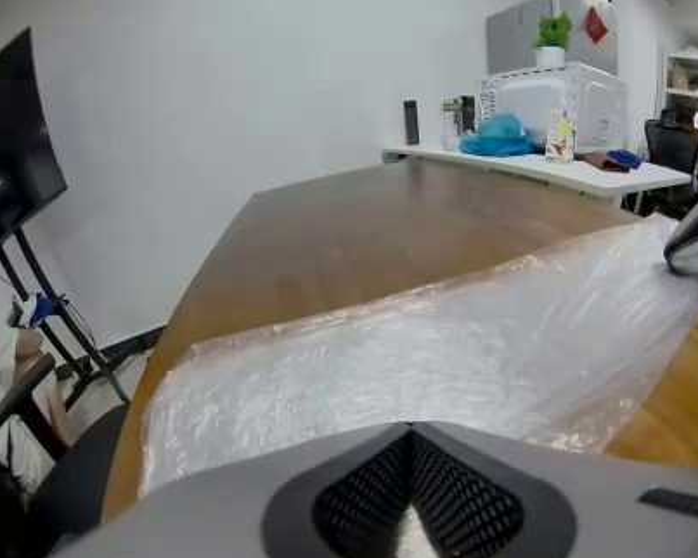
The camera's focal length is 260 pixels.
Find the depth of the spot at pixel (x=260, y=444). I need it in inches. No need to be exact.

5 in

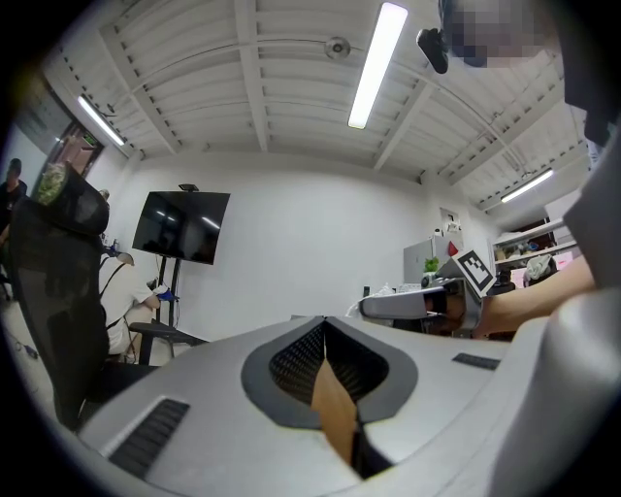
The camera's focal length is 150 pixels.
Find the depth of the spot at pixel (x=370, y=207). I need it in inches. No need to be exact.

70 in

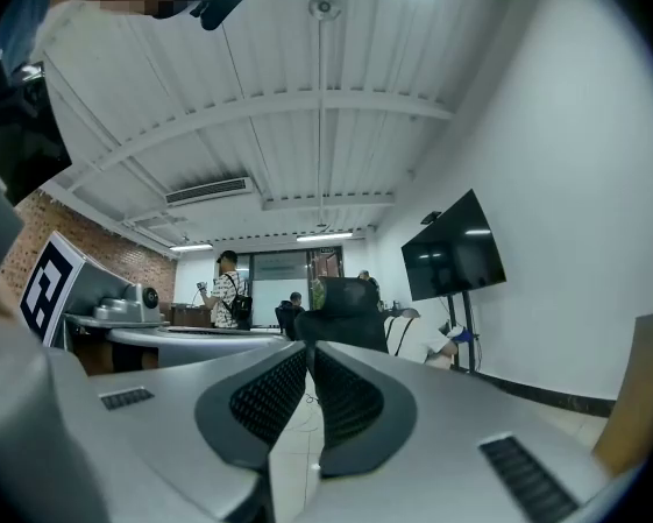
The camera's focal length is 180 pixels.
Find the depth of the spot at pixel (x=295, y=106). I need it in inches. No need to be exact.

47 in

